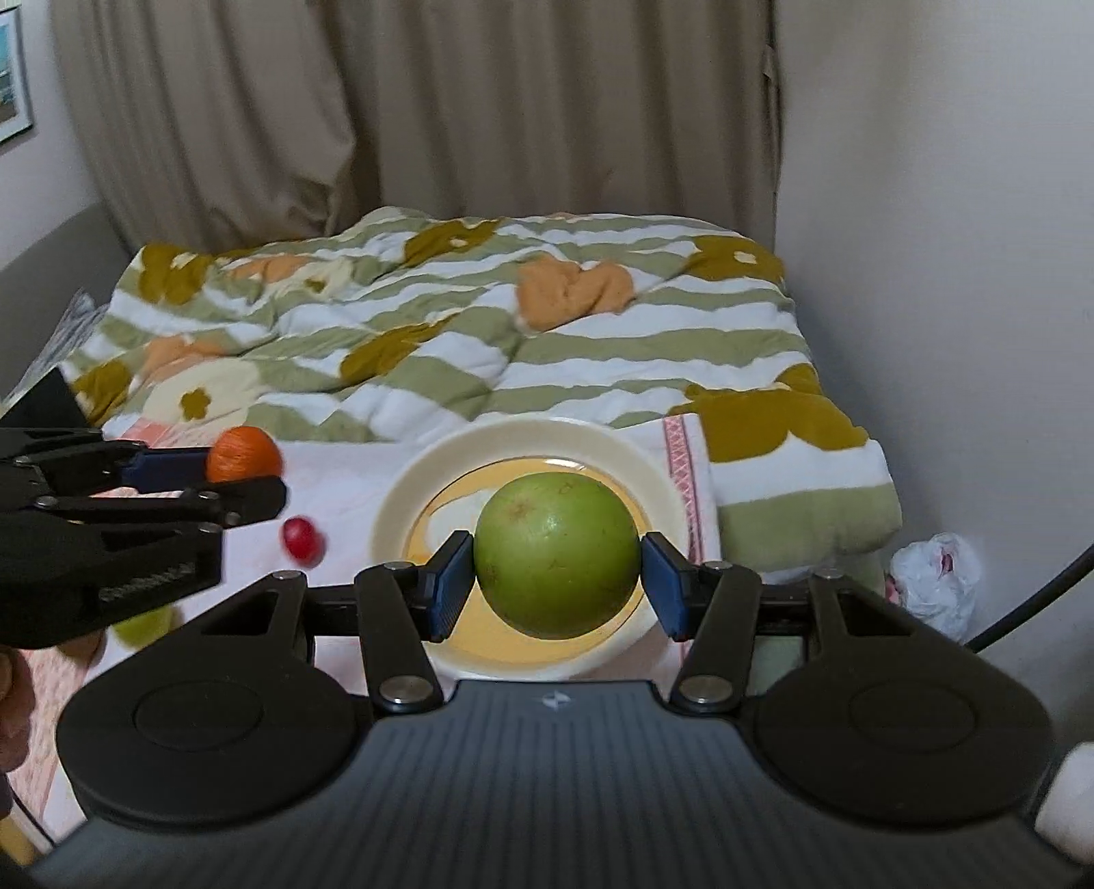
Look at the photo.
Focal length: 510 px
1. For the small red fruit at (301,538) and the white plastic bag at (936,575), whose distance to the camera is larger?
the white plastic bag
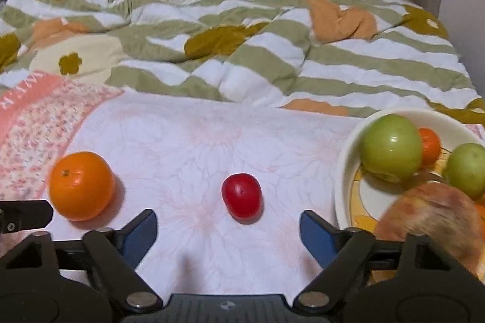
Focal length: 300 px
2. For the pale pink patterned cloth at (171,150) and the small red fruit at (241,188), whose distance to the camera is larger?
the pale pink patterned cloth
